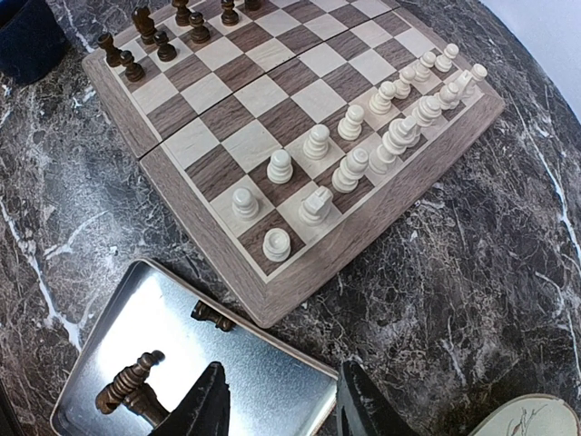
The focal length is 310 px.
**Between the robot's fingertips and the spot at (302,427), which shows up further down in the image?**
the spot at (302,427)

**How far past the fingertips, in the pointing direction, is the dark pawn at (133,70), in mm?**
roughly 178 millimetres

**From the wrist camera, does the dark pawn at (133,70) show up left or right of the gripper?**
left

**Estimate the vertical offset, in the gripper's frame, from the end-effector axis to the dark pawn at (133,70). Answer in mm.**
up by 103 millimetres

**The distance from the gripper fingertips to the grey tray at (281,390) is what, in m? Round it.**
roughly 0.12 metres

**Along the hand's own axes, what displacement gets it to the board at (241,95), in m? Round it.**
left by 0.03 metres, up by 0.08 metres, forward by 0.17 metres

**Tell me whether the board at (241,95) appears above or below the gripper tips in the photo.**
above

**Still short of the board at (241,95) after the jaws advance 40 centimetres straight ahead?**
no

